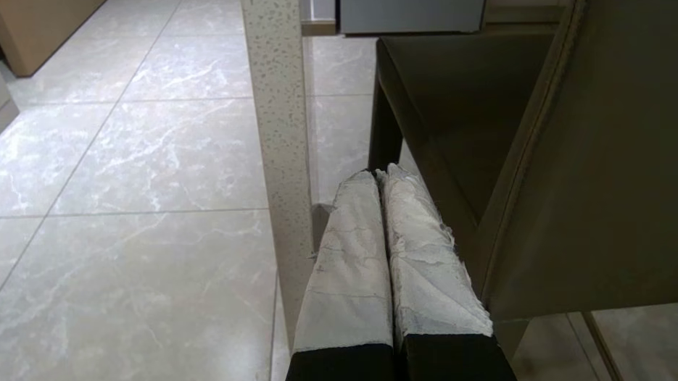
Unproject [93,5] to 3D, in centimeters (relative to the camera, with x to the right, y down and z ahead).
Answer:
(-119.8, -90.4, 231.7)

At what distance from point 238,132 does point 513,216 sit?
1300 mm

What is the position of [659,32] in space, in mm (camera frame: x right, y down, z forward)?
(128, -63, 190)

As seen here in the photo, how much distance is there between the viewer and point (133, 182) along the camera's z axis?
1.294 meters

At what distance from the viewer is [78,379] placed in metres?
0.836

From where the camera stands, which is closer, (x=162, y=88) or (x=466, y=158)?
(x=466, y=158)

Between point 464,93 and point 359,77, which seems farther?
point 359,77

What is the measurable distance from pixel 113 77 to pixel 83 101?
0.603 feet

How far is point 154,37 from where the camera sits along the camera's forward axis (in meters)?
2.086

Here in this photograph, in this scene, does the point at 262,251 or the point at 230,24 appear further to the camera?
the point at 230,24

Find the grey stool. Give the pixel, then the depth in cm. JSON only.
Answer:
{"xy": [631, 145], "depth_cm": 22.8}

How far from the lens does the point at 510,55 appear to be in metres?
0.571

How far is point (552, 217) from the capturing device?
0.263 metres

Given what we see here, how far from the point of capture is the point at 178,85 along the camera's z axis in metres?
1.733

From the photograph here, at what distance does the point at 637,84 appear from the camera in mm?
205

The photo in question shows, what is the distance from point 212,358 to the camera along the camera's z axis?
0.873m

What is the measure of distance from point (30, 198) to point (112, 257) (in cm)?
35.9

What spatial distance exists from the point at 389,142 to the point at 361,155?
0.689m
